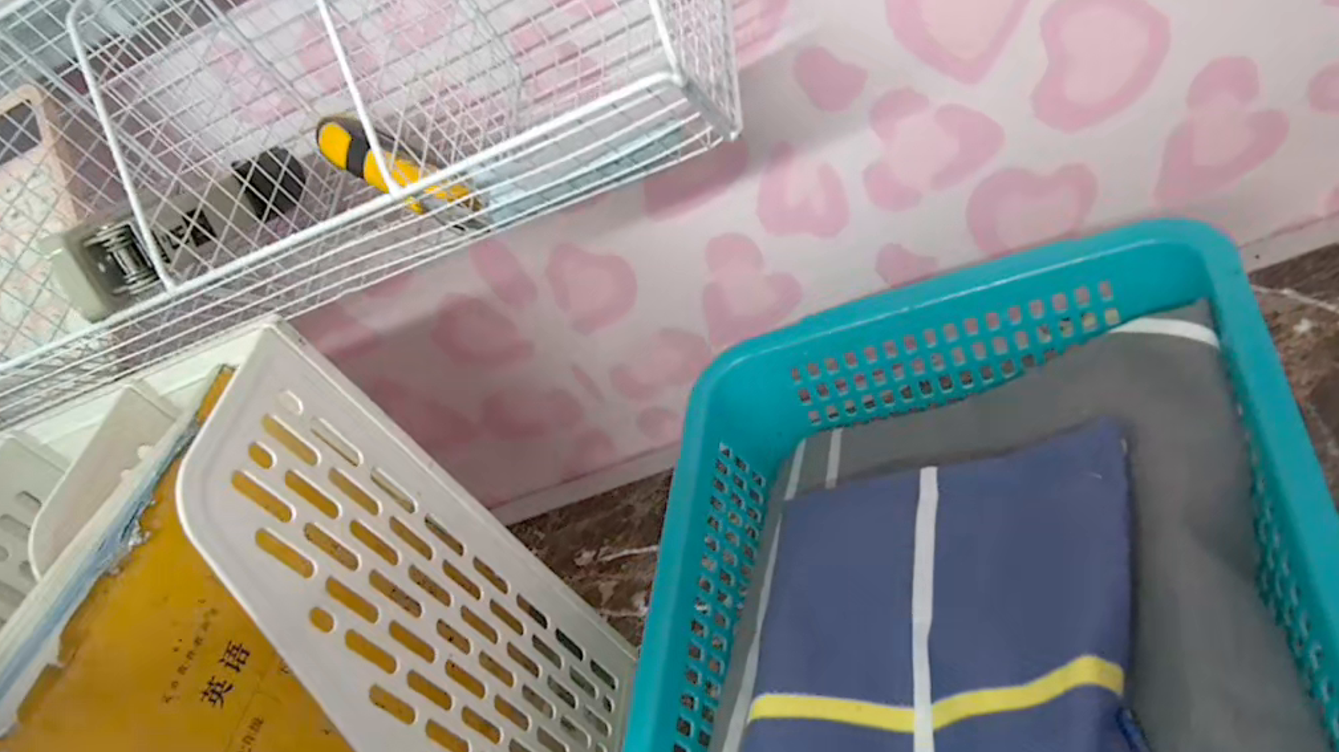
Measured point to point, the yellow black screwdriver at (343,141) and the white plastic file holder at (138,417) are 13.9 cm apart.
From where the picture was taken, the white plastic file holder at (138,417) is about 36.3 cm away.
